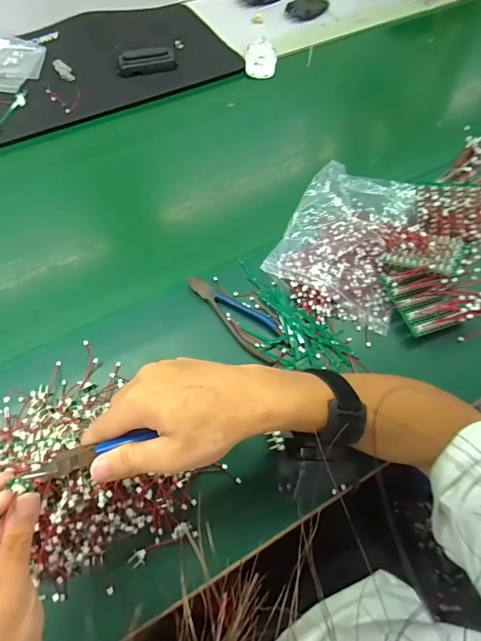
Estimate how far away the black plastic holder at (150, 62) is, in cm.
69.8
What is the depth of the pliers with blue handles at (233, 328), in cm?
45.5
